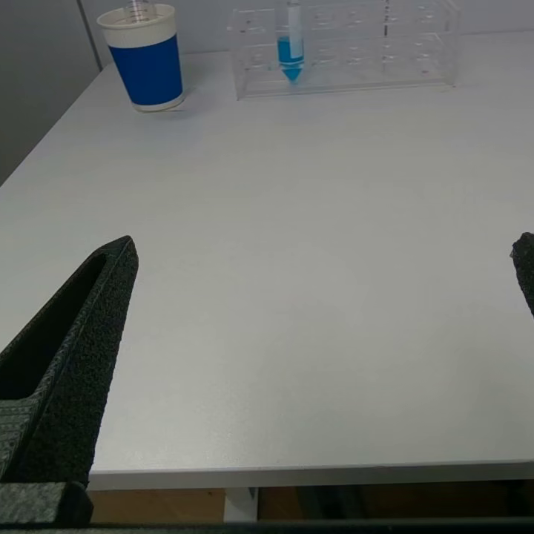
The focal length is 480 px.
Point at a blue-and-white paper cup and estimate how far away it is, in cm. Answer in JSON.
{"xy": [141, 41], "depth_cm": 46.3}
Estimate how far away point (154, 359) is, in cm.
26.7
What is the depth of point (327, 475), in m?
0.217
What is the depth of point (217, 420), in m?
0.236
